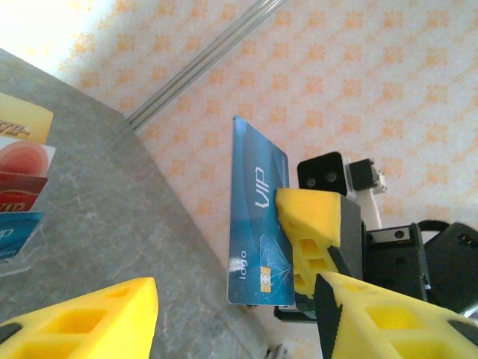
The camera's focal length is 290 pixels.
To bring the red VIP card at [20, 190] to the blue credit card at [261, 276], is the motion to the right or to the left in the image?

right

If the gripper moves 1 cm straight forward, do its fingertips undershoot the position level with the blue credit card at [261, 276]? (yes/no)

yes

The blue credit card at [261, 276] remains still. In the picture, must the red VIP card at [20, 190] travel down or up to get to it?

down

would the blue credit card at [261, 276] travel farther from the camera or closer to it on its way to the red VIP card at [20, 190]?

farther

